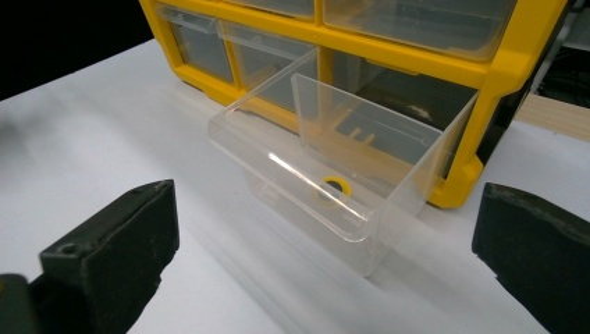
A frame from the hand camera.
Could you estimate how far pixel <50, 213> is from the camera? About 28.3 cm
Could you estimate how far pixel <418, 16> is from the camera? About 17.5 cm
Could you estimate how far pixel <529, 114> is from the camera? About 31.6 cm
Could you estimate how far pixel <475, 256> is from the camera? About 21.1 cm
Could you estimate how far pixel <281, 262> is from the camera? About 22.4 cm
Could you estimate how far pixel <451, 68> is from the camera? About 17.3 cm
